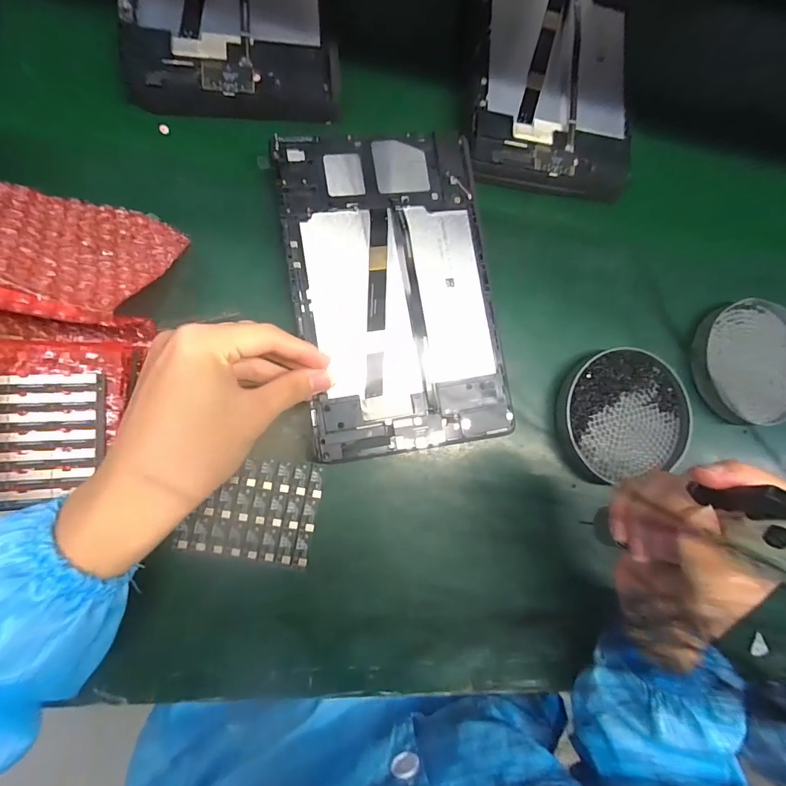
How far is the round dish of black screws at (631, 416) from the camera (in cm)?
36.6
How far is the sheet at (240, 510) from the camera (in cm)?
31.3
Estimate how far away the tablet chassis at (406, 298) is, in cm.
32.2
